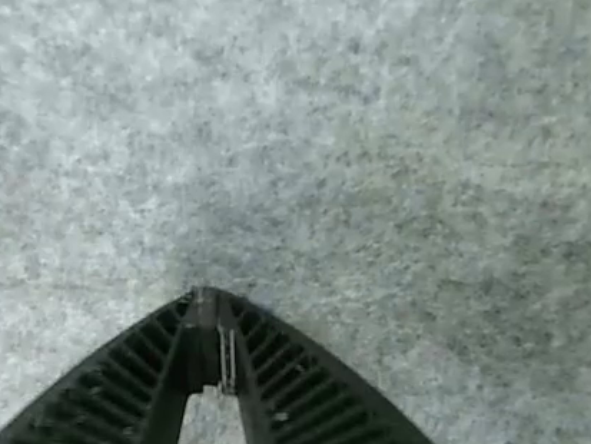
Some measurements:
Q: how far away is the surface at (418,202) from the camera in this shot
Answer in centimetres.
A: Roughly 12 centimetres.
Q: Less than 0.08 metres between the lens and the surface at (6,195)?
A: No
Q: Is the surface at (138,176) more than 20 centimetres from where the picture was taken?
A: No
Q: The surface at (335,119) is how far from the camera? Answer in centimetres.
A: Estimated at 11 centimetres.
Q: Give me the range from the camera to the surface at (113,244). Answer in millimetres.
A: That's 117 millimetres.
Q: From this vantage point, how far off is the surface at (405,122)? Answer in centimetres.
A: Depth: 11 centimetres.
